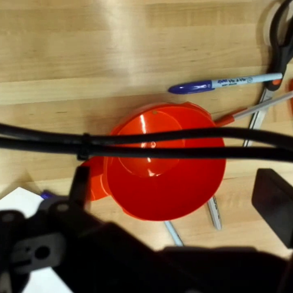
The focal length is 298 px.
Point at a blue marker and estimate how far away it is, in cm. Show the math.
Location: (227, 82)
Edges: (168, 90), (281, 76)
Apparent span = √((281 - 168)² + (90 - 76)²) = 114 px
True span ≈ 14.5 cm
Distance from the camera = focal length · true span / apparent span = 298 · 14.5 / 114 = 37.9 cm
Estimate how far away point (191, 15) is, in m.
0.361
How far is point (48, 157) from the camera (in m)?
0.392
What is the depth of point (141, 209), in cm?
34.7
